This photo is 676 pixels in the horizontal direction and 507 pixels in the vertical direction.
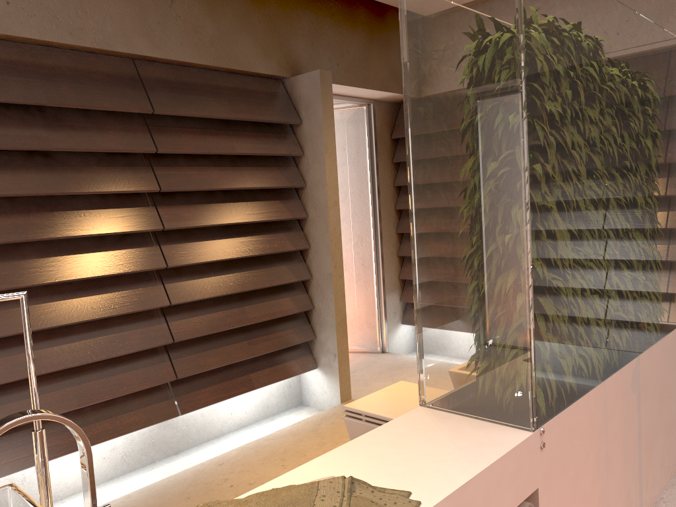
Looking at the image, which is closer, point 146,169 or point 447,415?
point 447,415

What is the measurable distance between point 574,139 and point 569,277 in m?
0.39

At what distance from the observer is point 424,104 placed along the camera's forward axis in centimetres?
160

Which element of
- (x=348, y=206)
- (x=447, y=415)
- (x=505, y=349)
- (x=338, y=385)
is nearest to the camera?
(x=505, y=349)

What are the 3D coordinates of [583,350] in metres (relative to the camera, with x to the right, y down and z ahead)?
(0.72, 0.28, 1.71)

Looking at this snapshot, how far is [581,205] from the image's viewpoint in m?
1.68

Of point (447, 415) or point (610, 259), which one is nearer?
point (447, 415)

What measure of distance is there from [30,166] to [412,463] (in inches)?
81.2

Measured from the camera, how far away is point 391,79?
4.29 m

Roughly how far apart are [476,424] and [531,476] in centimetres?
18

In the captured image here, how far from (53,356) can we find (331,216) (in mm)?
1666

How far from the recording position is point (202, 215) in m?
3.08

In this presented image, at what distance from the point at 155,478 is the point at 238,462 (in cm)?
43

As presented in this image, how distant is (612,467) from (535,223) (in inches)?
38.1

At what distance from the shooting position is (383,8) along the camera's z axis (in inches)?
166

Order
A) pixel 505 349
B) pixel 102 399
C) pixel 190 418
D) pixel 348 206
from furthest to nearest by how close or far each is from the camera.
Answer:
1. pixel 348 206
2. pixel 190 418
3. pixel 102 399
4. pixel 505 349

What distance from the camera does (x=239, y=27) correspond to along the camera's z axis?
3296 millimetres

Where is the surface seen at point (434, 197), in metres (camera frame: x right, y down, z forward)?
(0.26, -0.15, 1.61)

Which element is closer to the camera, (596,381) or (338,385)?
(596,381)

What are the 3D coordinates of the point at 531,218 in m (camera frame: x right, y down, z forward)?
(0.48, -0.09, 1.45)

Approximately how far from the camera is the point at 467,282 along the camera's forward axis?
1564 mm

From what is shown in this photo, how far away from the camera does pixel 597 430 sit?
1.80 meters

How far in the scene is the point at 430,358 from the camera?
167 centimetres
